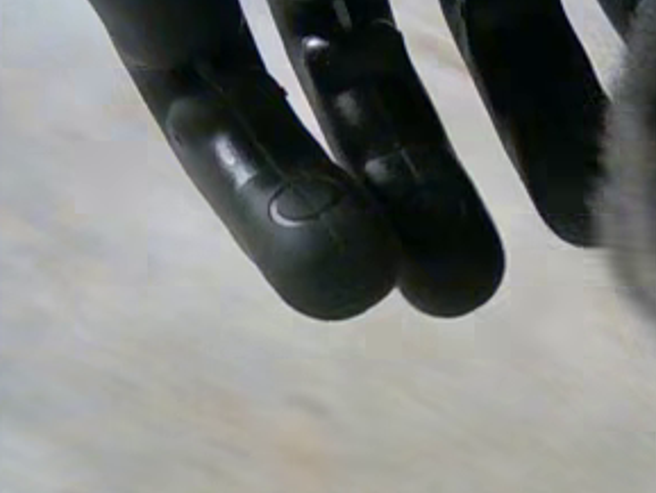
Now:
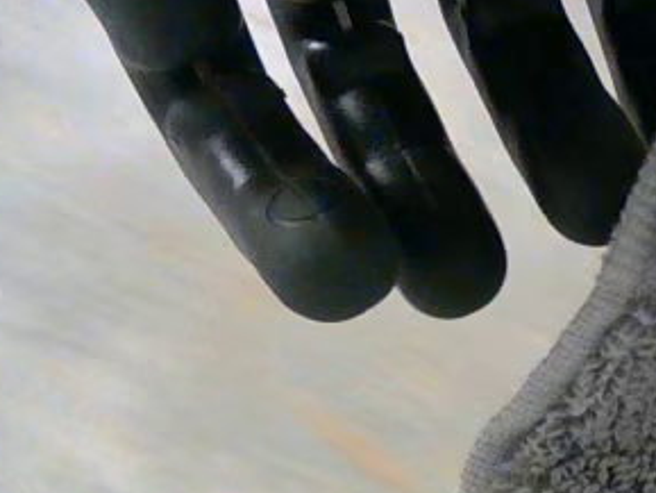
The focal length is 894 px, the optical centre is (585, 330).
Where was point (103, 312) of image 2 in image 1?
[158, 481]
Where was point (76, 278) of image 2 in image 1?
[133, 446]
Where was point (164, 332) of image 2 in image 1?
out of view
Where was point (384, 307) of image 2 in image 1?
[431, 481]
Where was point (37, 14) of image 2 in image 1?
[102, 181]
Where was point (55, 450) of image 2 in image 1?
out of view
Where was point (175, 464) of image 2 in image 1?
out of view
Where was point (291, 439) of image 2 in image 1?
out of view
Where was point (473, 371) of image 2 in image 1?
out of view
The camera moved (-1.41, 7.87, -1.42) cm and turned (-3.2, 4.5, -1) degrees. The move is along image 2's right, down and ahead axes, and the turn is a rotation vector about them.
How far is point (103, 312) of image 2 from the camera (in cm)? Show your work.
In image 1: (158, 481)
Lens distortion: small
Without the rotation = (158, 481) rotated by (3.2, -4.5, 1) degrees = (70, 427)
Disparity in y = 427 − 312 = 115 px
Pixels from centre = 427 − 330 = 97 px
Depth = (focal length × move down − pixels from centre × move ahead) / disparity = (894 × 7.87 − 97 × (-1.42)) / 115 = (7035.78 − (-137.74)) / 115 = 7173.52 / 115 = 62.4 cm
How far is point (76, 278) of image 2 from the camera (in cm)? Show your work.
In image 1: (133, 446)
Lens distortion: small
Without the rotation = (133, 446) rotated by (3.2, -4.5, 1) degrees = (42, 391)
Disparity in y = 391 − 278 = 113 px
Pixels from centre = 391 − 330 = 61 px
Depth = (focal length × move down − pixels from centre × move ahead) / disparity = (894 × 7.87 − 61 × (-1.42)) / 113 = (7035.78 − (-86.62)) / 113 = 7122.4 / 113 = 63.0 cm
